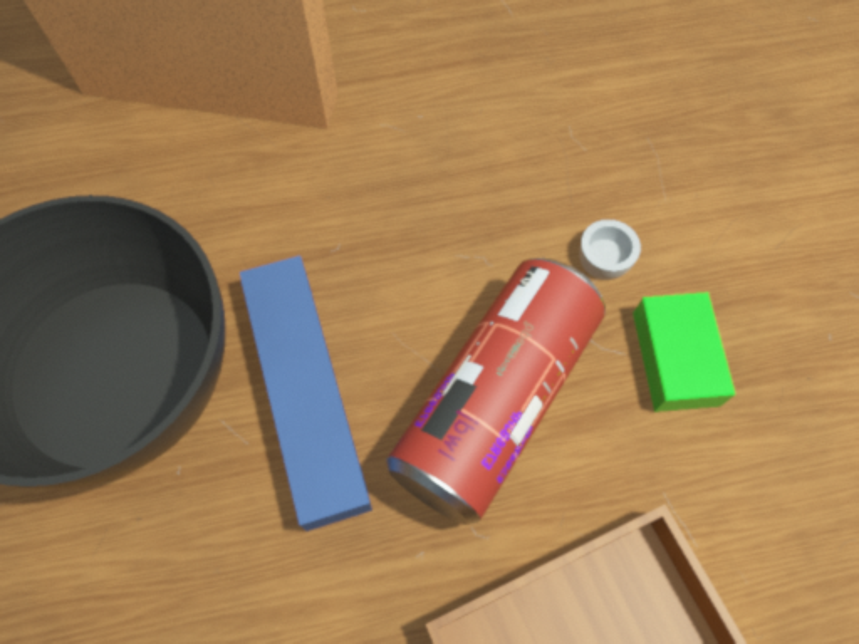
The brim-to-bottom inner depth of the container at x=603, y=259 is 0.5 inches.
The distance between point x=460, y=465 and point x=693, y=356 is 5.6 inches.
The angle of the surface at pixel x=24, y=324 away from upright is 24 deg.
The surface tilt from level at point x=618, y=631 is 0 deg.
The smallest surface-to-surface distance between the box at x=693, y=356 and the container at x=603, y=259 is 0.8 inches.
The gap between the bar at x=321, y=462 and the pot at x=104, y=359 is 0.6 inches.
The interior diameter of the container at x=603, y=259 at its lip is 1.0 inches.
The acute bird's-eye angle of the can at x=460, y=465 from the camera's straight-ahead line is 33 deg.
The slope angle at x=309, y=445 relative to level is 0 deg.
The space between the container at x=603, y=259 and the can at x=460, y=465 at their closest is 1.1 inches.
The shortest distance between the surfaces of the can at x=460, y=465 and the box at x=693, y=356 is 1.0 inches.
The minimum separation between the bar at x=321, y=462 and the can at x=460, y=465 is 0.5 inches.
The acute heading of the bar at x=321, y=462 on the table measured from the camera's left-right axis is 72 deg.
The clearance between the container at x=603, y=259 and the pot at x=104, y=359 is 7.8 inches.
